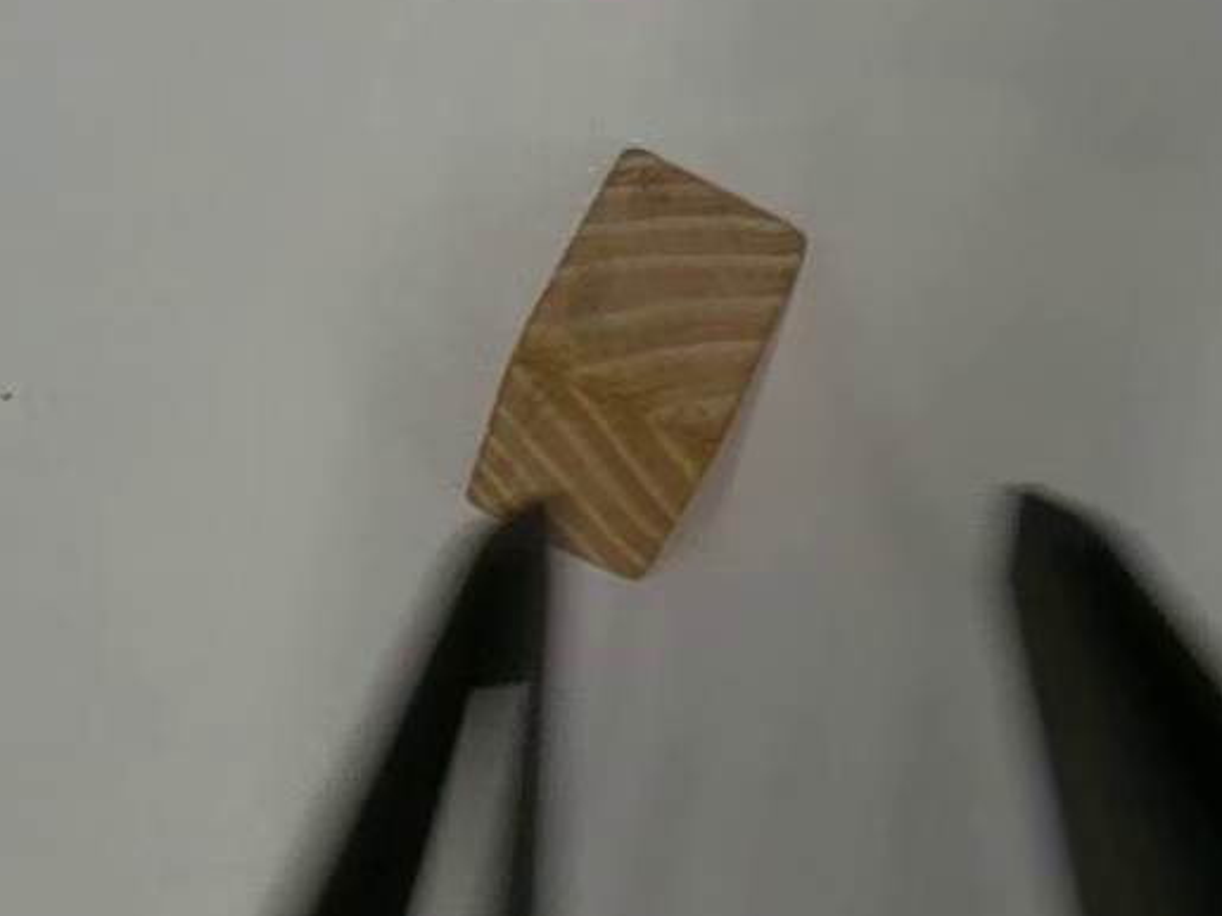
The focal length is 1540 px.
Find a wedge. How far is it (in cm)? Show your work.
Position in the image: (639, 359)
Endpoints: (529, 313), (739, 418)
Size in pixels = √((739 − 529)² + (418 − 313)²) = 235 px
True size ≈ 2.6 cm
Depth = focal length × true size ÷ size in pixels = 1540 × 2.6 ÷ 235 = 17.0 cm
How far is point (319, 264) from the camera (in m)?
0.19
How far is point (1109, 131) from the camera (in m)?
0.18
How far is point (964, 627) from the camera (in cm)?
19.6
